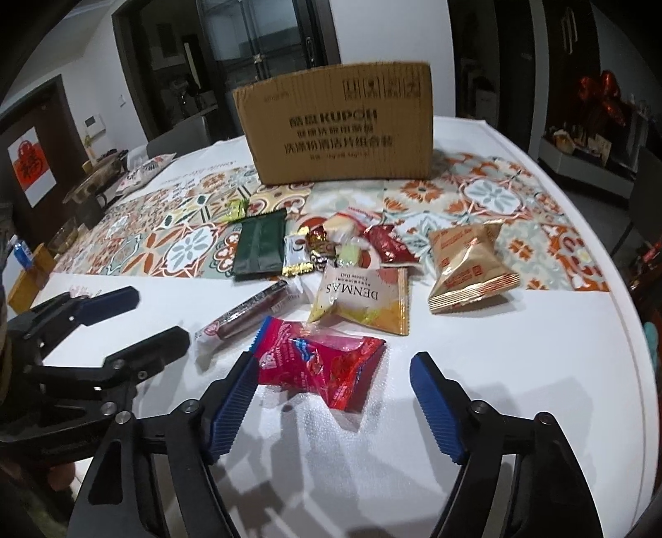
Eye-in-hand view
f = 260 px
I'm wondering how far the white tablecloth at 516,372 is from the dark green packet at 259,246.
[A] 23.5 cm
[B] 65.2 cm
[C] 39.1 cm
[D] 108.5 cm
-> [A] 23.5 cm
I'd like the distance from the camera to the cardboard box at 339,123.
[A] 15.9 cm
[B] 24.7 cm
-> [B] 24.7 cm
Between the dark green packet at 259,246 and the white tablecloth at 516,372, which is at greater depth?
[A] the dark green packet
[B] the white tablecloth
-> [A] the dark green packet
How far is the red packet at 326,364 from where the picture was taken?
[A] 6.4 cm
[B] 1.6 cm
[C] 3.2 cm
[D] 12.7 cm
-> [D] 12.7 cm
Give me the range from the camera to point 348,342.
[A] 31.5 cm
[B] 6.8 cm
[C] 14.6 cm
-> [C] 14.6 cm
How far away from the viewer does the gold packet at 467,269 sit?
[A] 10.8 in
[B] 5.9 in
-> [B] 5.9 in
